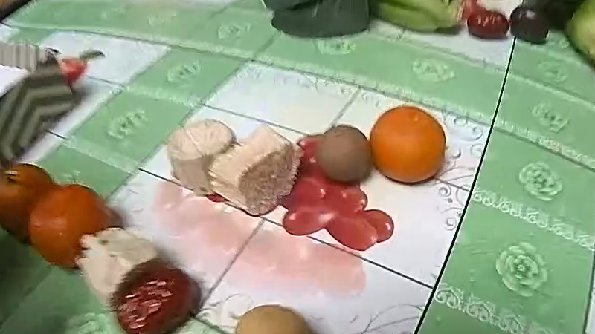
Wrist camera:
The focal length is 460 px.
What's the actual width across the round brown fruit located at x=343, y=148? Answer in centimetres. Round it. Approx. 2 cm
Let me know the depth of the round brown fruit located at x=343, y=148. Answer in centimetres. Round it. Approx. 17 cm
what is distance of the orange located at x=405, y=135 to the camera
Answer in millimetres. Approx. 163 mm
